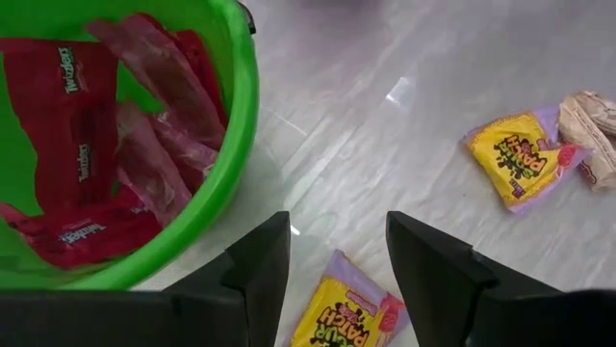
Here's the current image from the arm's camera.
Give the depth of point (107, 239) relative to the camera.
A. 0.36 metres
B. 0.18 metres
B
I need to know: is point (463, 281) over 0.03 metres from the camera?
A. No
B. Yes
B
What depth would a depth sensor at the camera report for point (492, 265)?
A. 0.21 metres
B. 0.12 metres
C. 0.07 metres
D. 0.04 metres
C
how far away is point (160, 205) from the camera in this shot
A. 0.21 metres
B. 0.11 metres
A
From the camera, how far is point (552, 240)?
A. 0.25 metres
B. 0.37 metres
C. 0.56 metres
A
